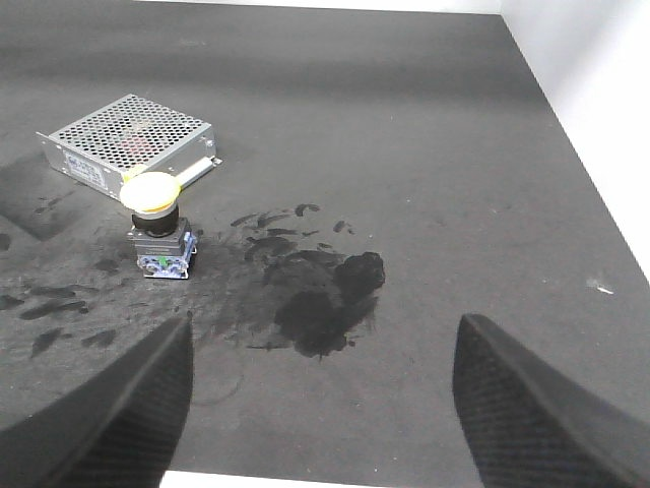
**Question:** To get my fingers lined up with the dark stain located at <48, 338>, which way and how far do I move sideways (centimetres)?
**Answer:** 18.1 cm to the left.

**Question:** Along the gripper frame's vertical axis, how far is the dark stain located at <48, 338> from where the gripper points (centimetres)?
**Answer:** 11.9 cm down.

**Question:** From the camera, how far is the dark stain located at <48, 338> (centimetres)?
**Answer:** Approx. 33.9 cm.

